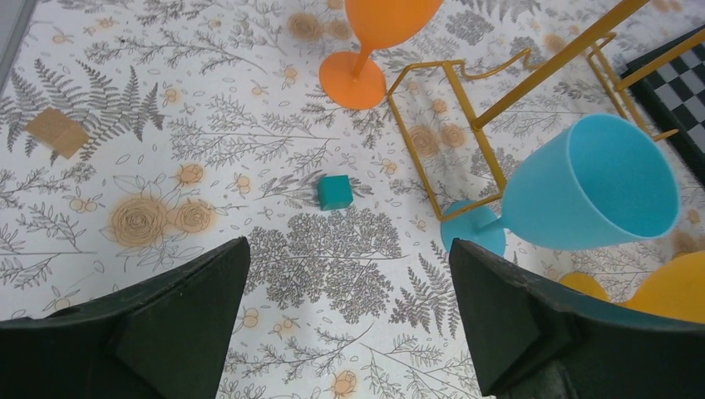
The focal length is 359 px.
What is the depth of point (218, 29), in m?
0.367
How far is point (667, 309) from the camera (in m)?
0.267
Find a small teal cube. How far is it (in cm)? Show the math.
Location: (335, 192)
Opposite edges: (317, 193), (352, 190)
Span in the image = √((352 − 317)² + (193 − 190)²) = 35 px
Real span ≈ 3.1 cm
Depth = focal length × real span / span in the image = 359 × 3.1 / 35 = 31.8 cm
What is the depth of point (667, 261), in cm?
42.9
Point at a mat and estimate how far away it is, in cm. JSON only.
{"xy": [349, 250], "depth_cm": 32.9}
